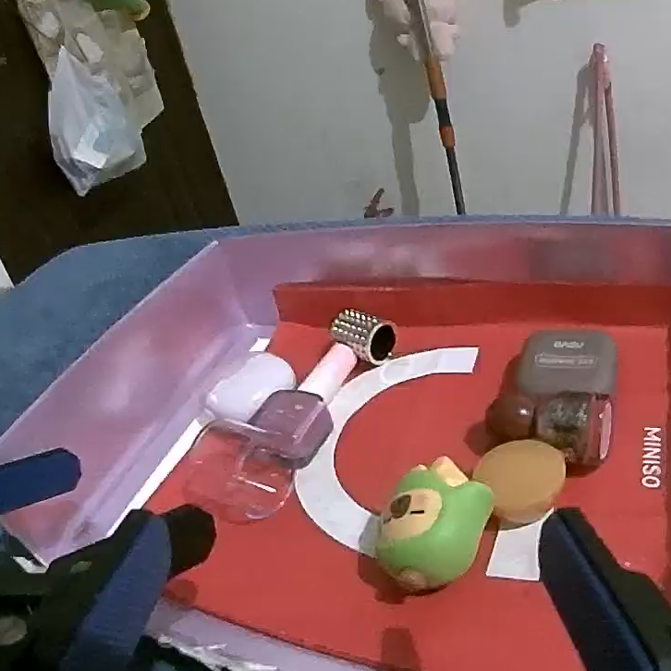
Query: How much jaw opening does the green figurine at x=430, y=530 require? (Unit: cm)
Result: 3.5 centimetres
